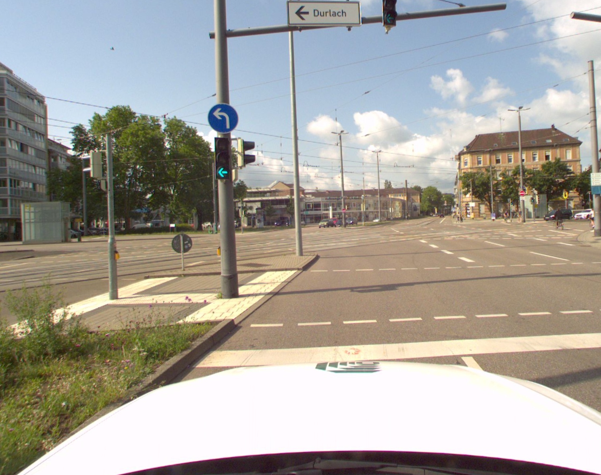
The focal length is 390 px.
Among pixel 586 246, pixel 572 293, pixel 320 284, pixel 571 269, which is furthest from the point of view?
pixel 586 246

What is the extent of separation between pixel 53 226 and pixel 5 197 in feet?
65.0

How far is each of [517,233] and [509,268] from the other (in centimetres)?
1818

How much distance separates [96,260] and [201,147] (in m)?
57.2

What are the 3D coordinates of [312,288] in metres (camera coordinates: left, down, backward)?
(-0.32, 1.11, -8.88)

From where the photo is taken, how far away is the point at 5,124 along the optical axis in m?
56.8

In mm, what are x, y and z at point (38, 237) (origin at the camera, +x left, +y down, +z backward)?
(26544, -98, -43468)

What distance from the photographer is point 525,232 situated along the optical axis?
27472 mm

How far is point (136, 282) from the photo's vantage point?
38.5 ft

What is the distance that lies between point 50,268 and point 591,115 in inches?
1135

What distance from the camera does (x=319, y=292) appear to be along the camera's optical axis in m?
8.45

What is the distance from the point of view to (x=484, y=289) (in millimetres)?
7854

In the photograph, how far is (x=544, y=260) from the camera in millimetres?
12592

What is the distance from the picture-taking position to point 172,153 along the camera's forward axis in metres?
65.7

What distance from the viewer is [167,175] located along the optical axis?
6488cm

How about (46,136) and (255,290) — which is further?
(46,136)

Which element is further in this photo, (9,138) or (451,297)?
(9,138)

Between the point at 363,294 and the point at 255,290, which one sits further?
the point at 255,290

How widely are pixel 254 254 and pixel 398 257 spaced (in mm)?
6865

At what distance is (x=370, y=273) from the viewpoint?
1078cm

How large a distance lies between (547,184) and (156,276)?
8030cm

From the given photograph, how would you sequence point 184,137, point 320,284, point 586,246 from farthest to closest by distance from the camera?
1. point 184,137
2. point 586,246
3. point 320,284

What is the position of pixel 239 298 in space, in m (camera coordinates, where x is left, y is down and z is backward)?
(1.15, 1.17, -8.04)
